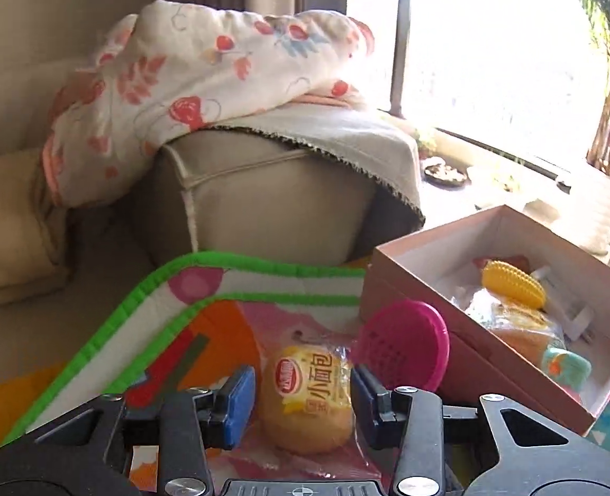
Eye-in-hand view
**Range to the surface at (x=389, y=95) (centimetres)? Round it. Say it as you would aloud.**
two hundred sixty-nine centimetres

**how much deeper in the frame is the surface at (x=418, y=9) than the surface at (x=546, y=129)
(Unit: centimetres) Round it. Say it as you would aloud.**
thirty-seven centimetres

**Compute the depth of the surface at (x=425, y=180) in camera coordinates. (Unit: centimetres) Round it. Say it as you would aloud.**
two hundred nine centimetres

**Work out how far the surface at (x=438, y=34) is from the camera's viewpoint. (Unit: centimetres) Round it. Say it as you would aloud.**
two hundred twenty-four centimetres

**Looking at this photo, would you say the surface at (x=499, y=68) is nearer to the camera than the surface at (x=118, y=381)? Return a boolean.**
false

